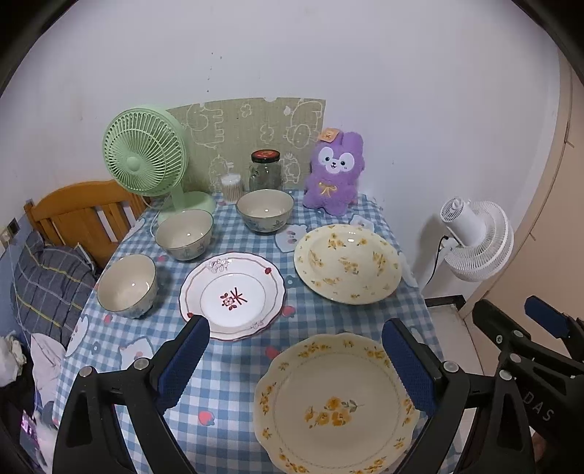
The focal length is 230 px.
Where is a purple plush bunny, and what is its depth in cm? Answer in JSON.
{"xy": [337, 163], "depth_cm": 50.1}
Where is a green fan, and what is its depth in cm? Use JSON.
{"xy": [145, 148], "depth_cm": 31.7}
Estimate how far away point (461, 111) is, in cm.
43.7
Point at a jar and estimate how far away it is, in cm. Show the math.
Location: (266, 168)
Opposite edges: (249, 170), (281, 169)
Size in the image = √((281 - 249)² + (170 - 169)²) = 32 px
True size ≈ 7.7 cm
Depth = focal length · true size / size in the image = 230 · 7.7 / 32 = 55.3 cm
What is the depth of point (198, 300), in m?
0.351
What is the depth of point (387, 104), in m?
0.463
